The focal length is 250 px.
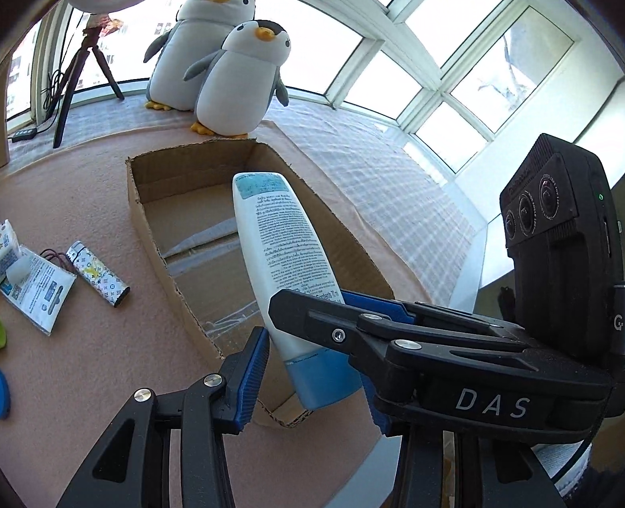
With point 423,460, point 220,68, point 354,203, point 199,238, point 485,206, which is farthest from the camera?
point 485,206

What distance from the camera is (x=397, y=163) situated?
745mm

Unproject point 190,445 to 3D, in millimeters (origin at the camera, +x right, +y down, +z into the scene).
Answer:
(-33, 50, 44)

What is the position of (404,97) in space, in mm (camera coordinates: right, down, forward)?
(511, -885, 1108)

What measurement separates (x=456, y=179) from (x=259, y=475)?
155.4 cm

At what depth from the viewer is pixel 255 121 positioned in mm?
357

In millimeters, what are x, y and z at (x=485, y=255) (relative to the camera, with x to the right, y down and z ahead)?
(651, -5, 758)

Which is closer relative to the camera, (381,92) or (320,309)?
(320,309)

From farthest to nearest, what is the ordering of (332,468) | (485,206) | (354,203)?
1. (485,206)
2. (354,203)
3. (332,468)

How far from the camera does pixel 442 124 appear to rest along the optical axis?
47.38 inches

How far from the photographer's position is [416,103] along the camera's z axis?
1166 millimetres

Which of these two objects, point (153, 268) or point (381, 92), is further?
point (381, 92)

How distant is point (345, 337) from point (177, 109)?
1.625 feet

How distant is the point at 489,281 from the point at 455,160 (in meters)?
1.028

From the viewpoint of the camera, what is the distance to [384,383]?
54 mm

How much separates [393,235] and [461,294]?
0.695ft

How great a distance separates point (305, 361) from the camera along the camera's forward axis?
0.359 feet

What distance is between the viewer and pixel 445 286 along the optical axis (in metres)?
0.439

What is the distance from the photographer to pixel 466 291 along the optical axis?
1.592 ft

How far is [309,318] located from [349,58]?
0.927 meters

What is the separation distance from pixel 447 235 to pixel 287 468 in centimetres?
64.5

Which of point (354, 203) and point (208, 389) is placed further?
point (354, 203)

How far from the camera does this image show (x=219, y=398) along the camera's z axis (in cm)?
6.9
